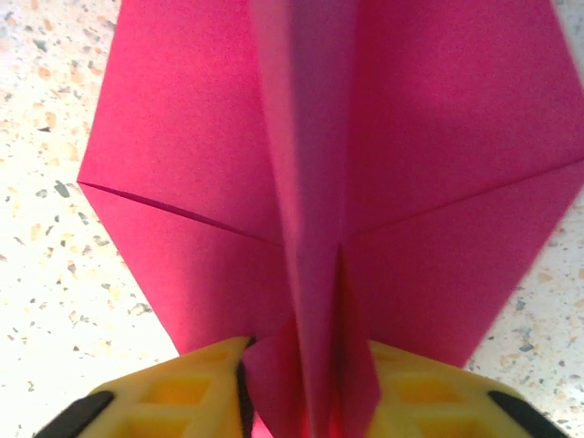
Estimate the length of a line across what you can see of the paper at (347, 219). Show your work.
Actual size ≈ 11.5 cm
Opposite edges: (101, 219), (557, 219)
Apparent size = 557 - 101 = 456 px
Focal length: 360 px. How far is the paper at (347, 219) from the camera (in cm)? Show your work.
Depth = focal length × actual size / apparent size = 360 × 11.5 / 456 = 9.1 cm
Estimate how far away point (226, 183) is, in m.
0.090
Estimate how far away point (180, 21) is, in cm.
8.5
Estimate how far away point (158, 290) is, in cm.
9.6
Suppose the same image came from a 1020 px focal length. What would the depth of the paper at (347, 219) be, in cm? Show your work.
Depth = focal length × actual size / apparent size = 1020 × 11.5 / 456 = 25.7 cm
